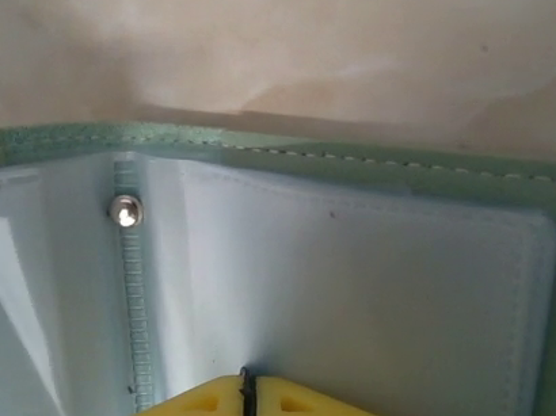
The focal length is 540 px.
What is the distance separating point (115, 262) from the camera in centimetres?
10.3

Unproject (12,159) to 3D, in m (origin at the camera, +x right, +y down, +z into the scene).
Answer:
(-0.044, -0.008, 0.086)

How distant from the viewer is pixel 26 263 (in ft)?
0.29

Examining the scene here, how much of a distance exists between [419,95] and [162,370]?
78 millimetres

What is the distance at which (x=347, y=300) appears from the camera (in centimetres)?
8.2

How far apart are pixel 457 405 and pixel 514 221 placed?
1.11 inches

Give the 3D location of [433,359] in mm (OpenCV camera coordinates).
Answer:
(22, 22, 77)

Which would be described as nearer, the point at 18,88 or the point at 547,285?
the point at 547,285

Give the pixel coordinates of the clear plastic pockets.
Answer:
(372,293)

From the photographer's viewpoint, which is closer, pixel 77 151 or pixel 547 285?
pixel 547 285

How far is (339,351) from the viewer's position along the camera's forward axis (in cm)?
8.5

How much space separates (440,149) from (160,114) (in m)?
0.05

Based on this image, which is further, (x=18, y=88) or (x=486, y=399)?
(x=18, y=88)

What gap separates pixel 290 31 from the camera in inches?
3.09

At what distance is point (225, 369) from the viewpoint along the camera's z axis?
100 millimetres

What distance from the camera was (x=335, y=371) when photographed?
86mm

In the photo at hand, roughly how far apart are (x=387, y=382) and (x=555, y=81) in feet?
0.16

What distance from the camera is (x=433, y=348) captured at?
76 mm

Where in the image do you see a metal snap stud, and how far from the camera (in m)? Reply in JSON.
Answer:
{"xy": [129, 212], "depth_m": 0.100}
